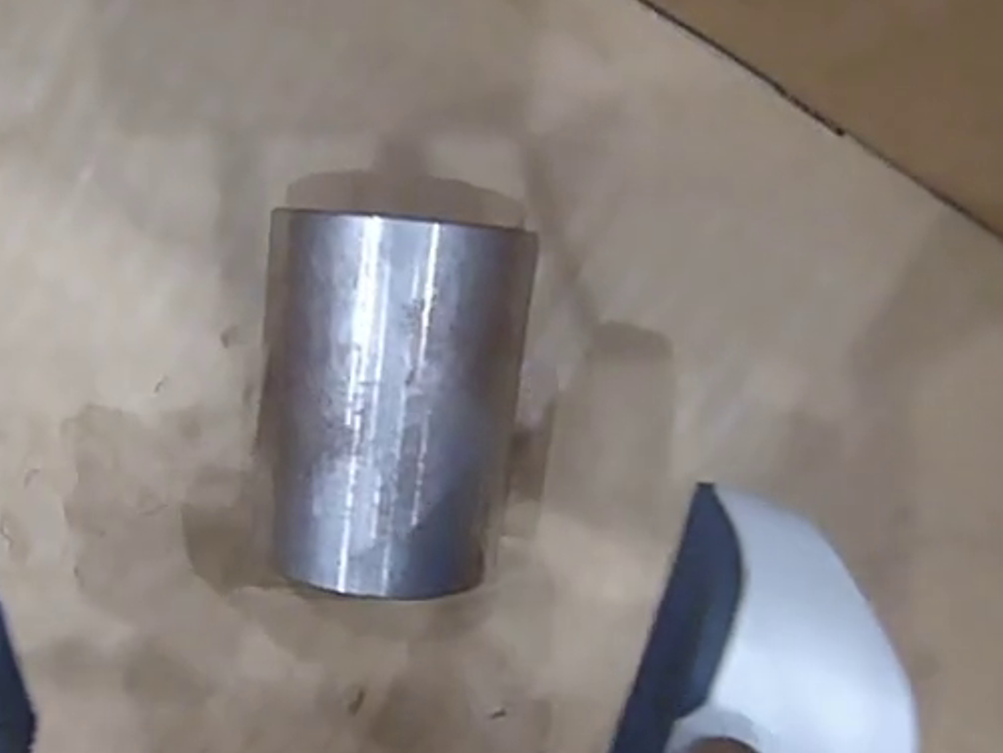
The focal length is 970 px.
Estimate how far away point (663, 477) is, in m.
0.164
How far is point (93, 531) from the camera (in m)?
0.175
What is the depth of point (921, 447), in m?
0.158
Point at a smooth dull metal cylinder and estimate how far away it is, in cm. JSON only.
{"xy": [397, 377], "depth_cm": 13.2}
